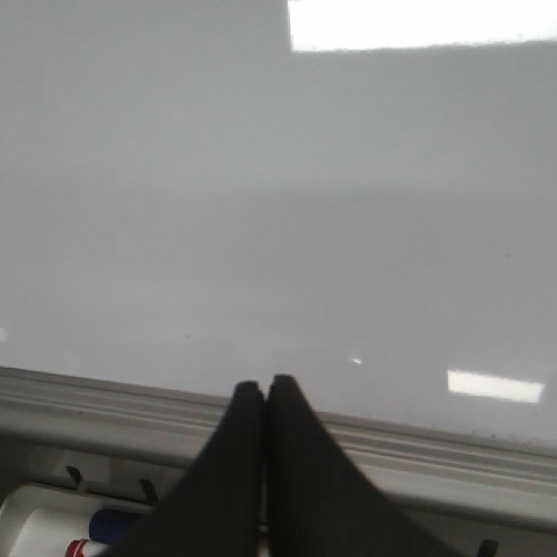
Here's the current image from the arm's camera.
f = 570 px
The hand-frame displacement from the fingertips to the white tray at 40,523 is 11cm left, 15cm down and 12cm forward.
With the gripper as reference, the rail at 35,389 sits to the left.
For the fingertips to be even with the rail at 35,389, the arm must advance 13cm.
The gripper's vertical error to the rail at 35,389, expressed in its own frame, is 7cm down.
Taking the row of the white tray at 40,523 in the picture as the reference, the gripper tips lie above it.
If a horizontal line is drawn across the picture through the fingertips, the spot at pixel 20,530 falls below it.
